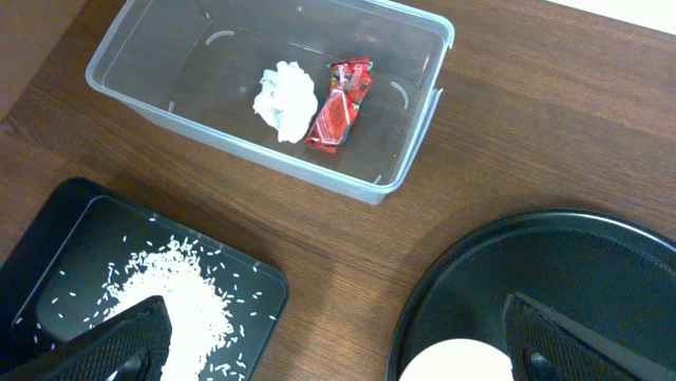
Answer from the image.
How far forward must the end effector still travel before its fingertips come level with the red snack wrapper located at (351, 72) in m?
0.34
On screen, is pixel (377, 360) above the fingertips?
no
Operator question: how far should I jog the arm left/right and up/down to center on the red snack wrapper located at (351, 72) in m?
right: 0.01, up: 0.02
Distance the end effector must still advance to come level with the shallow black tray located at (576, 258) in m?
0.22
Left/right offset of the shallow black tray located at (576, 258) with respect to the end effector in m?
right: 0.25
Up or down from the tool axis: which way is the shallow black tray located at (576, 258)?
down
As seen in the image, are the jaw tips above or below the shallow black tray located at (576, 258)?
below
